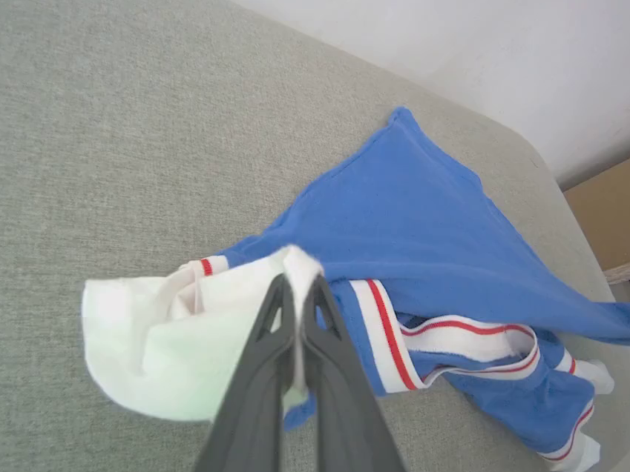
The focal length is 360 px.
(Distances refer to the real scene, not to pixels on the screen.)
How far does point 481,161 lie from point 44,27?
442 millimetres

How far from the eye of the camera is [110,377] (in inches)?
4.89

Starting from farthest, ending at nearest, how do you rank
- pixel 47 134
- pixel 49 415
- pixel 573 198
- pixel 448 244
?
pixel 573 198
pixel 448 244
pixel 47 134
pixel 49 415

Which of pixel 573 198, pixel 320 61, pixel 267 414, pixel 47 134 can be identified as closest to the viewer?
pixel 267 414

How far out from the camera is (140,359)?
0.414 ft

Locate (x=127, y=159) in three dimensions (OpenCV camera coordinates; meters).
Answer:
(-0.103, -0.042, 0.200)

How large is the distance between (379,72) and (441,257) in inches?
10.78

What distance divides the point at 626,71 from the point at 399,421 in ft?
2.830

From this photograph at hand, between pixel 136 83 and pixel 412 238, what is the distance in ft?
0.705

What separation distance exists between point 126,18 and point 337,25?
14.14 inches

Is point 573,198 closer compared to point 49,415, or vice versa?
point 49,415

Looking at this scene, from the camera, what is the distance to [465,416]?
25.9cm

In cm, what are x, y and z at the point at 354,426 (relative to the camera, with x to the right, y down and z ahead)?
(0.7, 3.2, 5.8)

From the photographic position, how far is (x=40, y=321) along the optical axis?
5.80 inches

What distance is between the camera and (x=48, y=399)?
0.139m

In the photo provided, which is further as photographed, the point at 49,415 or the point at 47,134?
the point at 47,134

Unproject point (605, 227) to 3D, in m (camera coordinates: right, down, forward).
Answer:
(0.779, -0.024, 0.955)

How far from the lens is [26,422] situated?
13.2 centimetres

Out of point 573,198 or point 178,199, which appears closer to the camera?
point 178,199

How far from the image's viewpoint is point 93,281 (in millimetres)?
143

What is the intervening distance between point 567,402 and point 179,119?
1.133 feet

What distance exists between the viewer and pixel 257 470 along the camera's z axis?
53mm

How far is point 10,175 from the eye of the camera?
6.53 inches
